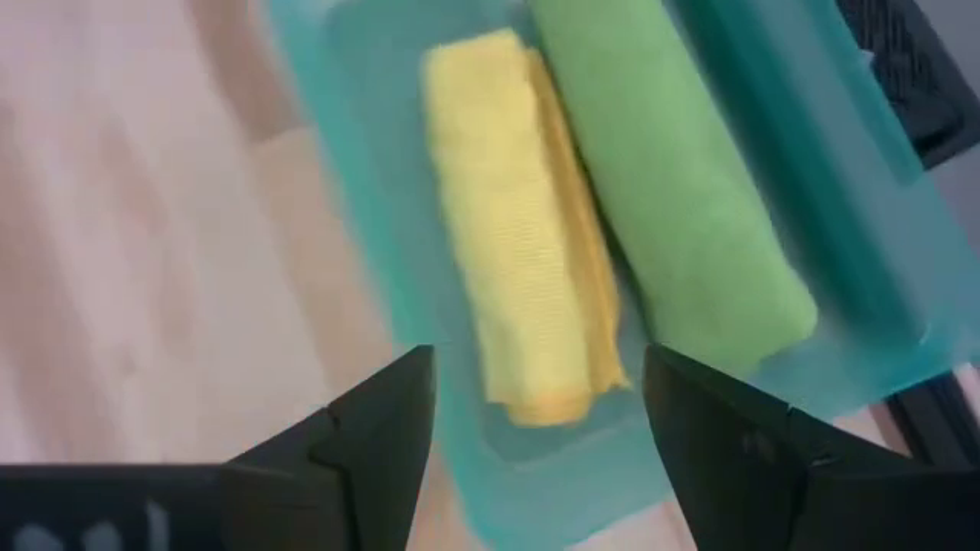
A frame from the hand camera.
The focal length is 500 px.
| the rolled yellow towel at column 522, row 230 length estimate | 15.7 cm |
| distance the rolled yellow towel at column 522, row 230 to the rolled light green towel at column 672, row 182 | 6.1 cm |
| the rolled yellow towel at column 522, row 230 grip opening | 6.1 cm |
